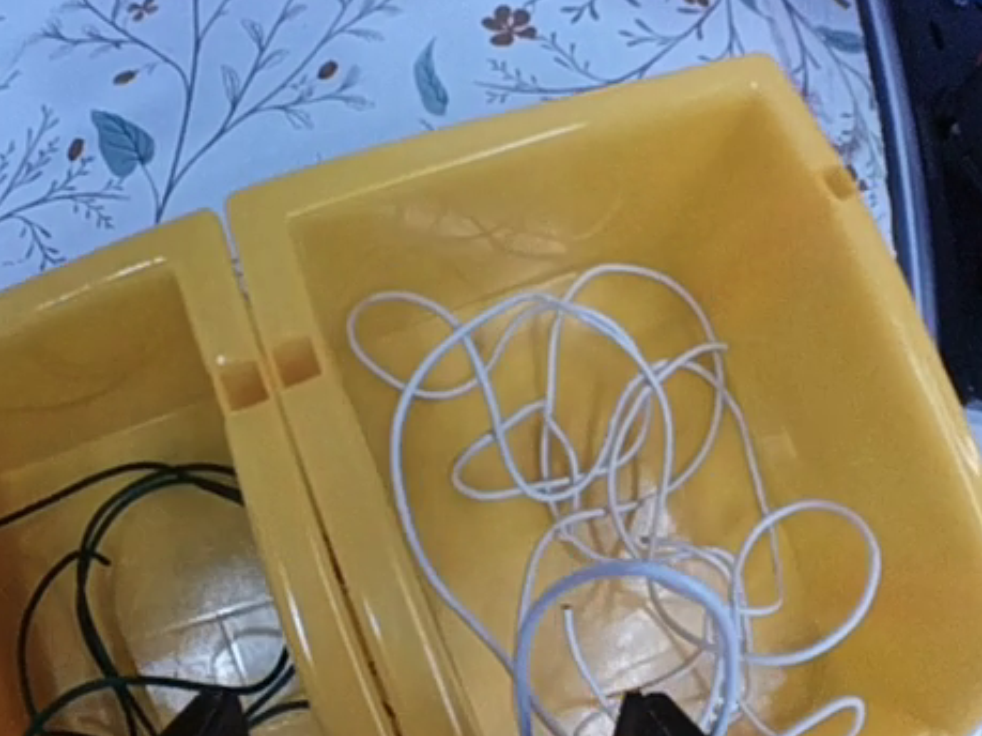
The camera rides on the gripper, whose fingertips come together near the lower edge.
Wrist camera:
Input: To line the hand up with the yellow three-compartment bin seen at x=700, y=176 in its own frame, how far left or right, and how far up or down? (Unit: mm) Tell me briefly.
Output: Shift 62 mm right and 57 mm up.
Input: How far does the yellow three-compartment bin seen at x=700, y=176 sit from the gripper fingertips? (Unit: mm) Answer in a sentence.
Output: Measured at the fingertips, my distance to the yellow three-compartment bin seen at x=700, y=176 is 131 mm.
